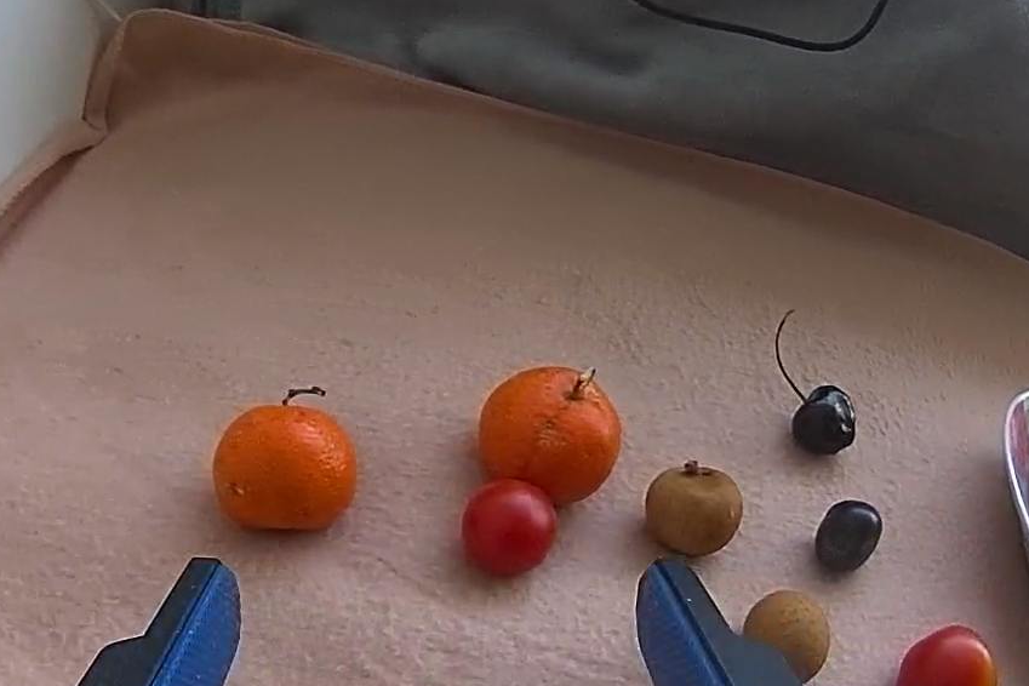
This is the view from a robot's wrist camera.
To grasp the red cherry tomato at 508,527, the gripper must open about 2.4 centimeters.
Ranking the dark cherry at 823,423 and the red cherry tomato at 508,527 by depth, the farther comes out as the dark cherry.
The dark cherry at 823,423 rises 1.8 centimeters from the table.
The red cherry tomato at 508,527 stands 1.6 centimeters high.
